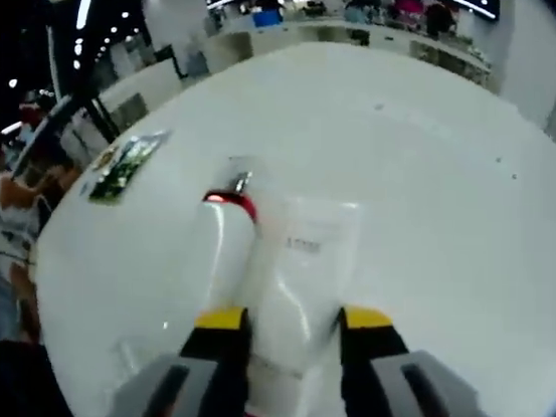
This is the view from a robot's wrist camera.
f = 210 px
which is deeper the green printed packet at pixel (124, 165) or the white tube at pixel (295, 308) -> green printed packet
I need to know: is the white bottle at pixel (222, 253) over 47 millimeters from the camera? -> Yep
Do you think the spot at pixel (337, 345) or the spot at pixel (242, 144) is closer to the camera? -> spot at pixel (337, 345)
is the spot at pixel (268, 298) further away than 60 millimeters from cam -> Yep
